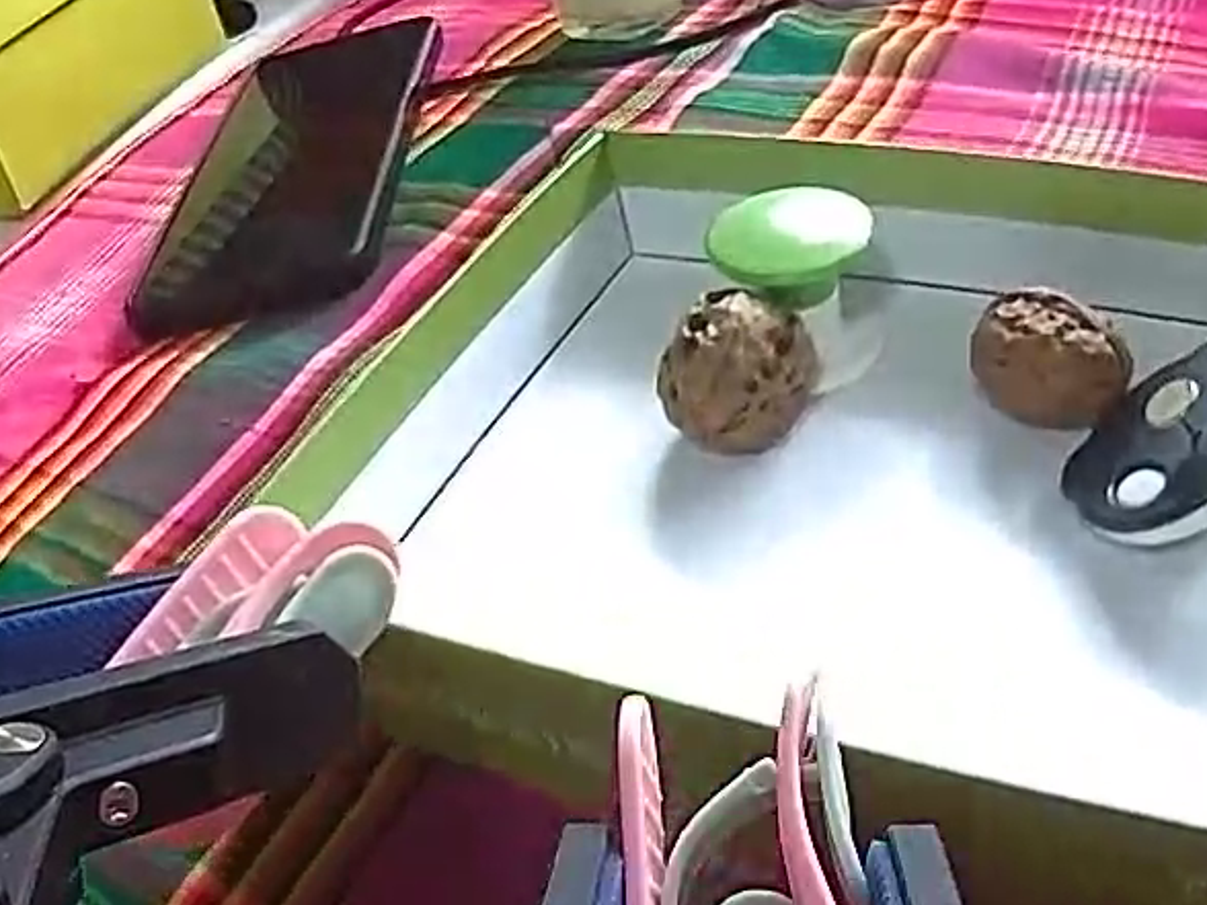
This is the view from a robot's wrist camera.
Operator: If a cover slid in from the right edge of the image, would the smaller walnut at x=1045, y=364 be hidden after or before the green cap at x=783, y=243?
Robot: before
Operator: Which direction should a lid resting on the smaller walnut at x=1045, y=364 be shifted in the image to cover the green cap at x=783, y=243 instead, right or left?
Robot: left
